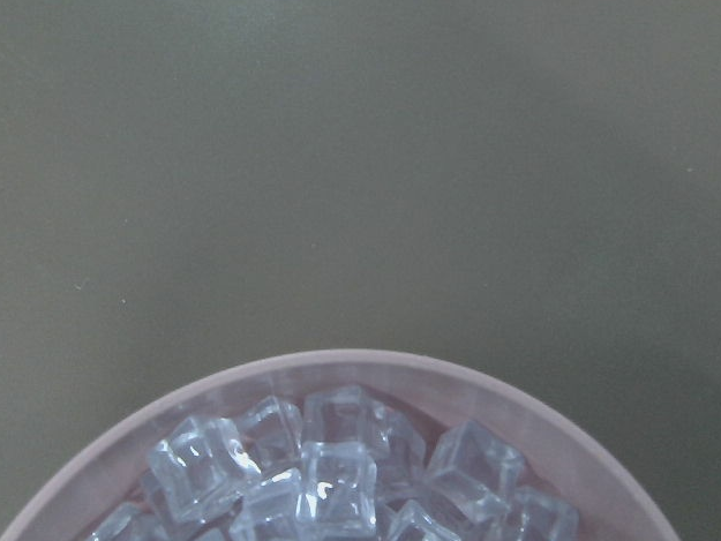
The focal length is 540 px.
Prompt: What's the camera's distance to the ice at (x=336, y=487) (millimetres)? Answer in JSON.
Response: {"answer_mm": 171}

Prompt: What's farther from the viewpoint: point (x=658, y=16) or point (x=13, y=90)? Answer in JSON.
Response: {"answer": "point (x=658, y=16)"}

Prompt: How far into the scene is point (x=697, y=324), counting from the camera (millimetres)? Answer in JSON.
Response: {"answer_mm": 261}

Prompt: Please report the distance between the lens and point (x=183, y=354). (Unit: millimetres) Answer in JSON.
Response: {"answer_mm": 235}

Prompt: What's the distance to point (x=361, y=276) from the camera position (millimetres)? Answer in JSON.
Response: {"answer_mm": 249}

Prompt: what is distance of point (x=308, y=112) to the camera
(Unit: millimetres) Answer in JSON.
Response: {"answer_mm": 261}

